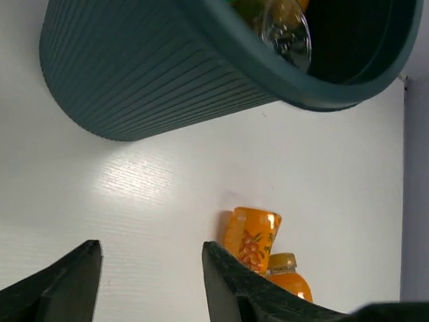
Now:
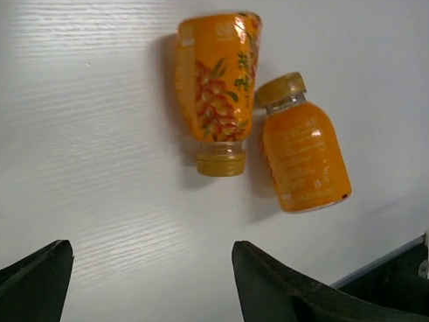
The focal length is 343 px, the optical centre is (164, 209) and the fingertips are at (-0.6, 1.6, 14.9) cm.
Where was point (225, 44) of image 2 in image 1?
[263, 226]
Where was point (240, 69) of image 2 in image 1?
[268, 241]
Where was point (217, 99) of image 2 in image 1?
[252, 253]
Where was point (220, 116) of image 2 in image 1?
[252, 264]
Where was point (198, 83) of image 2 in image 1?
[243, 242]
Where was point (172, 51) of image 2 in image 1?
[227, 220]
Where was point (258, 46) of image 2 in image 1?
[276, 233]
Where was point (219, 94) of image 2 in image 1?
[254, 251]
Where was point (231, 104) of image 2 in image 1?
[260, 259]
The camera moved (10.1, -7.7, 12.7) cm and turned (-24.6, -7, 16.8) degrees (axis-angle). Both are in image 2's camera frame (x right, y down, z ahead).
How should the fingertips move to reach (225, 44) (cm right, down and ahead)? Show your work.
In image 1: (263, 226)
Lens distortion: small
Corrected for the turn = (263, 226) rotated by (24.6, 7, -16.8) degrees = (300, 29)
Parallax in x = 300 - 225 = 75 px
Pixels from centre = 300 - 164 = 136 px
Depth = (focal length * move right - pixels from centre * move ahead) / parallax = (343 * 10.1 - 136 * 12.7) / 75 = (3464.3 - 1727.2) / 75 = 1737.1 / 75 = 23.2 cm
Right of the camera = (x - centre x) * depth / focal length = (225 - 164) * 23.2 / 343 = 4.1 cm
Down from the camera = (y - centre y) * depth / focal length = (44 - 209) * 23.2 / 343 = -11.2 cm
From the fingertips = (right, down, depth) - fingertips = (4.1, -11.2, 23.2) - (-0.6, 1.6, 14.9) = (4.7, -12.8, 8.3) cm
Is that point where the fingertips would close? no
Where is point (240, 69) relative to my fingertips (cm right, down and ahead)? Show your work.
In image 1: (268, 241)
Lens distortion: small
Corrected for the turn = (268, 241) rotated by (24.6, 7, -16.8) degrees = (308, 45)
Parallax in x = 308 - 240 = 68 px
Pixels from centre = 308 - 164 = 144 px
Depth = (focal length * move right - pixels from centre * move ahead) / parallax = (343 * 10.1 - 144 * 12.7) / 68 = (3464.3 - 1828.8) / 68 = 1635.5 / 68 = 24.1 cm
Right of the camera = (x - centre x) * depth / focal length = (240 - 164) * 24.1 / 343 = 5.3 cm
Down from the camera = (y - centre y) * depth / focal length = (69 - 209) * 24.1 / 343 = -9.8 cm
From the fingertips = (right, down, depth) - fingertips = (5.3, -9.8, 24.1) - (-0.6, 1.6, 14.9) = (5.9, -11.4, 9.2) cm
Is that point where the fingertips would close? no
